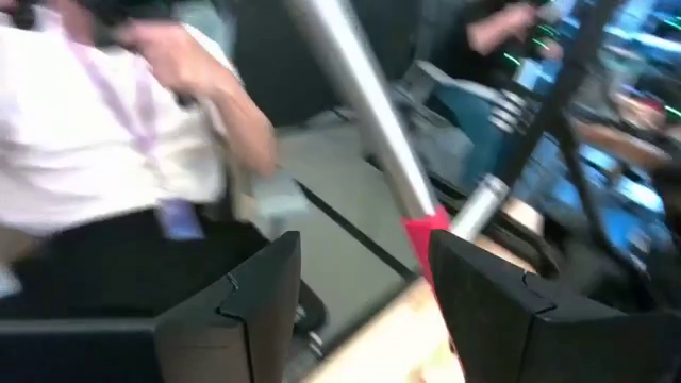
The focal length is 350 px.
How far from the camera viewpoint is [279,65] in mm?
2396

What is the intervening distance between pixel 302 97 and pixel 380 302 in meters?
2.476

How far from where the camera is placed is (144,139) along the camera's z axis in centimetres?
66.8

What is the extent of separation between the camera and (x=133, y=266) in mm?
586

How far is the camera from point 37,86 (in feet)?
1.878

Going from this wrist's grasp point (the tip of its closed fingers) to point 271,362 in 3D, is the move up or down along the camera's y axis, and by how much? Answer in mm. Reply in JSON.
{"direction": "down", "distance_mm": 19}

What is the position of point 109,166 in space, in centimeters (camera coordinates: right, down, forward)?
(-42.7, -4.1, 63.7)

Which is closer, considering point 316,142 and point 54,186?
point 54,186

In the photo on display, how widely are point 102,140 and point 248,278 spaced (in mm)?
701

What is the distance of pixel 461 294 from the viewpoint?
0.283 ft

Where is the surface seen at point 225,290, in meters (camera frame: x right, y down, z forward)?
(-0.022, 0.020, 0.067)

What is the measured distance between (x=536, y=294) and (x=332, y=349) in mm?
352

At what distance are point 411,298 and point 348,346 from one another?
0.116m

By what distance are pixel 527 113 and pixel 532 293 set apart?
507mm

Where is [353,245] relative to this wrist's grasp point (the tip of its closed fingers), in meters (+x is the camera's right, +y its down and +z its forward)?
(0.071, 0.287, 1.770)

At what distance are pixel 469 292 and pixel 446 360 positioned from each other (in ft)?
1.200

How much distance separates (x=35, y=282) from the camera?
0.574 m

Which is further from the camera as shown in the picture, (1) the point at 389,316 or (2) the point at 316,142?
(2) the point at 316,142

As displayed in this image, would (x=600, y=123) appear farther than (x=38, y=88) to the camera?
Yes

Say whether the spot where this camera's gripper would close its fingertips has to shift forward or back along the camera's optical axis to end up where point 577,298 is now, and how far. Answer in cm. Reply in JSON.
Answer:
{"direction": "back", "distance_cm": 4.4}

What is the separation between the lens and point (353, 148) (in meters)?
2.814

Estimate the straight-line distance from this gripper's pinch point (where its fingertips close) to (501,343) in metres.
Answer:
0.047

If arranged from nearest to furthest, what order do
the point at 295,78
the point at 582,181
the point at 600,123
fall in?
1. the point at 582,181
2. the point at 600,123
3. the point at 295,78

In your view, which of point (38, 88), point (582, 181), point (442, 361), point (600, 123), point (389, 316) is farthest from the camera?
point (600, 123)

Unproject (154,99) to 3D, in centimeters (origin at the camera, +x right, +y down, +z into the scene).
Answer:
(-35.3, -17.1, 65.9)

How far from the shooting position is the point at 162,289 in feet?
1.869

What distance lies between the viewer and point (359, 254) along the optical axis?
1822 mm
